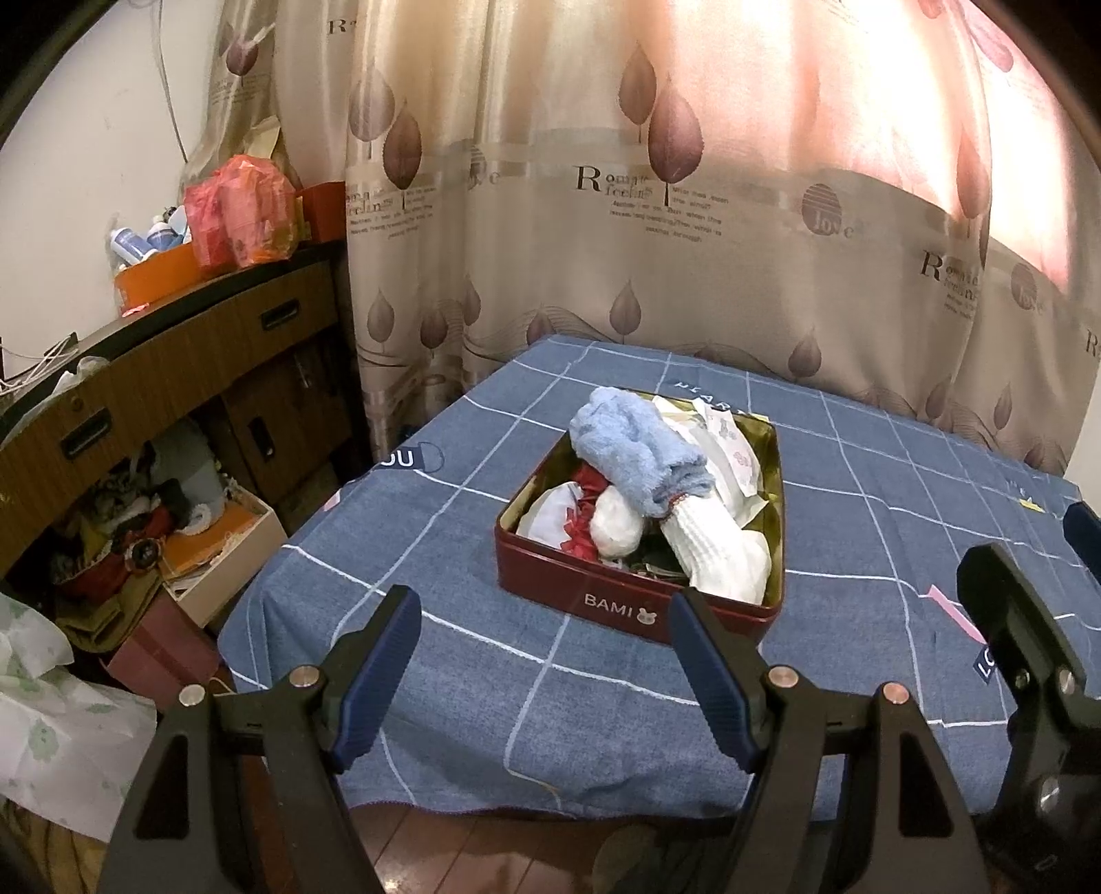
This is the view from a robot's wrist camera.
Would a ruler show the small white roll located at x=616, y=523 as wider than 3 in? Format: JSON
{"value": false}
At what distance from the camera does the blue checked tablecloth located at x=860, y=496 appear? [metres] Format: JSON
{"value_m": 0.342}
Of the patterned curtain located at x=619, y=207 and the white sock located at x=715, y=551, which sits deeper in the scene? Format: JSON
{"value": "patterned curtain"}
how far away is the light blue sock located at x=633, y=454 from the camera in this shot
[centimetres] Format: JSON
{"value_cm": 26.0}
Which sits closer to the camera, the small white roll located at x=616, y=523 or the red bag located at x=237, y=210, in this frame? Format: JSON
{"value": "small white roll"}
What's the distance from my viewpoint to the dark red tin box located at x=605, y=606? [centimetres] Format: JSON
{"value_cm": 23.4}
